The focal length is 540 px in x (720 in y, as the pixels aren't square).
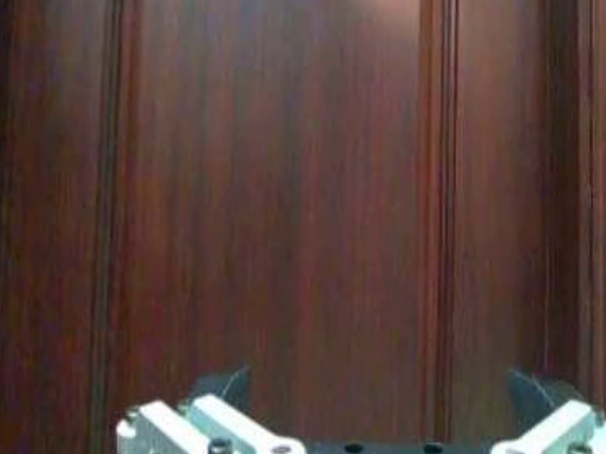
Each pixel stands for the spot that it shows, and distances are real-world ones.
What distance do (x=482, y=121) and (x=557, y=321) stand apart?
0.680ft

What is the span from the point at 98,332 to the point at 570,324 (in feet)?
1.87

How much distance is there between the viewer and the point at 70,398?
2.295 ft

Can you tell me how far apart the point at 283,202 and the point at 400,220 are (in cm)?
15.1

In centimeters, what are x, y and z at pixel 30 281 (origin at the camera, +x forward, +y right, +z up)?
(70.4, -33.6, -5.0)

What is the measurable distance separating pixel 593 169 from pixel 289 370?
0.40m

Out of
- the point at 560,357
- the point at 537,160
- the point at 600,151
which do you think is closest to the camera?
the point at 600,151

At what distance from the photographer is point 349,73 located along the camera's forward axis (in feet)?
2.25

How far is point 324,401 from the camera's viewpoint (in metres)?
0.68

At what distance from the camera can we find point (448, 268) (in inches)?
26.44

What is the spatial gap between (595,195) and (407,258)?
0.23 m

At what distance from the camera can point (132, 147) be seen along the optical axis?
2.309 feet

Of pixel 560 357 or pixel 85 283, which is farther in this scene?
pixel 85 283

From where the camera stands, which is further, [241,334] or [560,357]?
[241,334]

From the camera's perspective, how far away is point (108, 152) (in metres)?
0.70

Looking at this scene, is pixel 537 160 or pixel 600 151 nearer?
pixel 600 151

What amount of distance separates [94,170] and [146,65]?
119mm

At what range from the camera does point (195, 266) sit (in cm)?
69.6

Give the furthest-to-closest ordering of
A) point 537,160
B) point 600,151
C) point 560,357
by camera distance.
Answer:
point 537,160, point 560,357, point 600,151

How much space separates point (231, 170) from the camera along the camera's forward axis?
0.69 meters

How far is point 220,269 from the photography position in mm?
694

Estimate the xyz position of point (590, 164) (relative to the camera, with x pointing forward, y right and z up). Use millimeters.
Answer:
(555, 314, 51)

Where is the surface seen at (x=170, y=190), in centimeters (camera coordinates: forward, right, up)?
(70.0, -16.4, 3.6)
